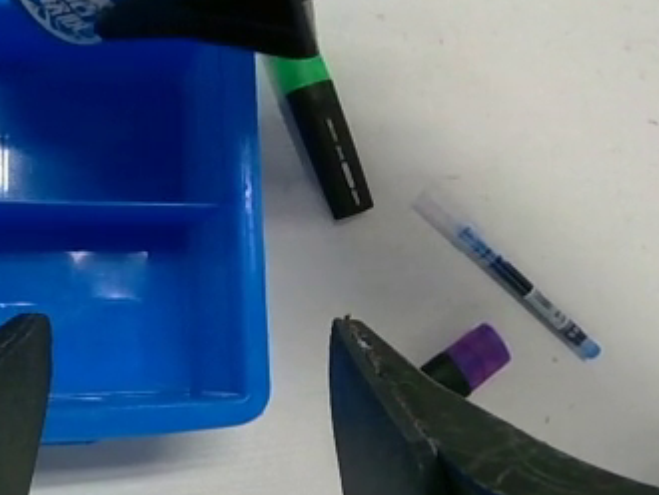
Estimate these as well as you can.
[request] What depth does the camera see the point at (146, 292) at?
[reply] approx. 374 millimeters
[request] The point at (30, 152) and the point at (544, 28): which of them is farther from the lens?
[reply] the point at (544, 28)
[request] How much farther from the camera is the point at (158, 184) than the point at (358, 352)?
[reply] approx. 261 millimeters
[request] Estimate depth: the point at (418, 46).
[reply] approx. 469 millimeters
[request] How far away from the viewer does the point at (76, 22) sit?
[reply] approx. 276 millimeters
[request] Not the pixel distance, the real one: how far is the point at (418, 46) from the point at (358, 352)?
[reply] approx. 374 millimeters
